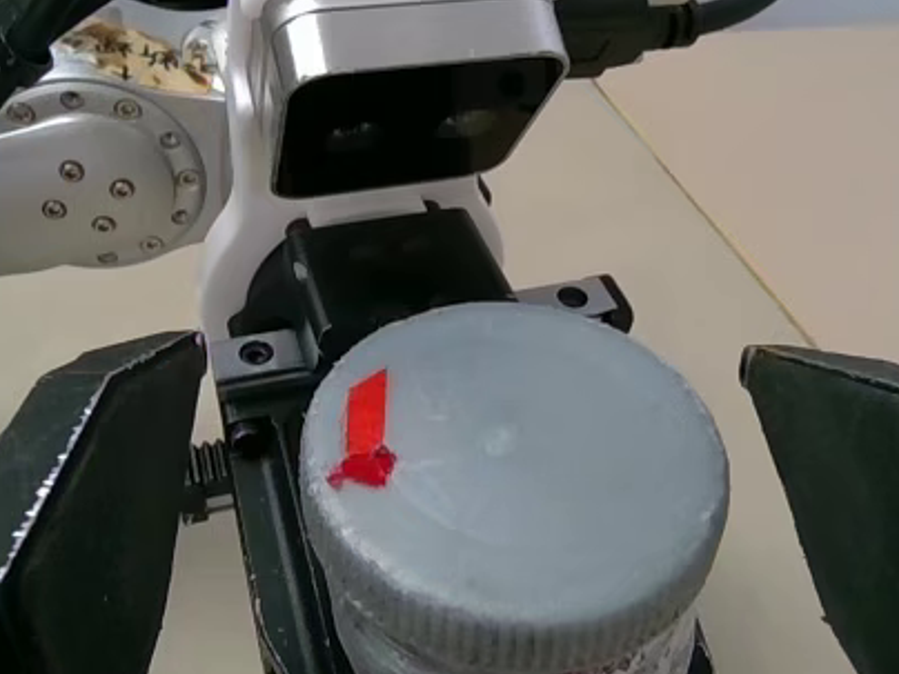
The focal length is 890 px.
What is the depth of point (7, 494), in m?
0.064
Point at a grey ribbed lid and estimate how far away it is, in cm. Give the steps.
Location: (541, 530)
Endpoints: (301, 476), (725, 499)
Apparent span = √((725 − 301)² + (499 − 476)²) = 425 px
Physical span ≈ 4.5 cm
Depth = focal length × physical span / apparent span = 890 × 4.5 / 425 = 9.4 cm
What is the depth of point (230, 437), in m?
0.141
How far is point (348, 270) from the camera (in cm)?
15.4
